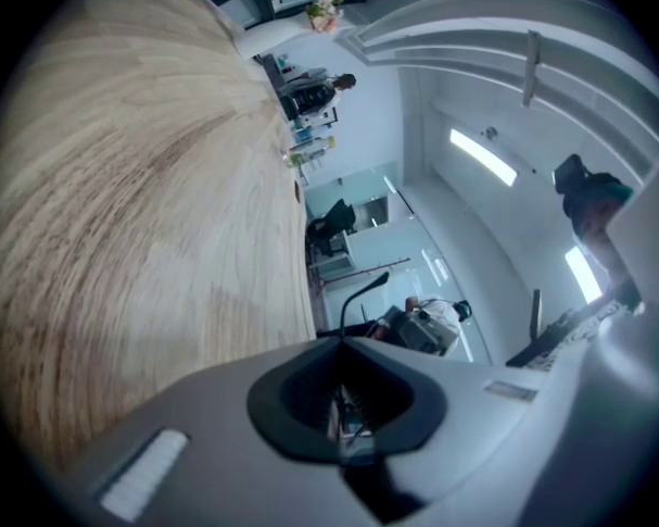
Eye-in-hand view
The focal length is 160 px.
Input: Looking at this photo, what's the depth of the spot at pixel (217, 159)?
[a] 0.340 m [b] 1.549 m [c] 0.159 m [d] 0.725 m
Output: c
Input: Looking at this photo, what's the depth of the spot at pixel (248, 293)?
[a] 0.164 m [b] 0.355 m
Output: a
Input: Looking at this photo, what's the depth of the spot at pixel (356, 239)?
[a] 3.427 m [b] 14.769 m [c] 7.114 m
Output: a
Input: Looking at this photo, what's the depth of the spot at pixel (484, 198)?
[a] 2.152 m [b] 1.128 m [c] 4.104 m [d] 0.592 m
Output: a
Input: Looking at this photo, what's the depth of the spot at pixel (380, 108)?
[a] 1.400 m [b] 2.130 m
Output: b
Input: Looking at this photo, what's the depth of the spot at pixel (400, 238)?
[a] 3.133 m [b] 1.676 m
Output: a
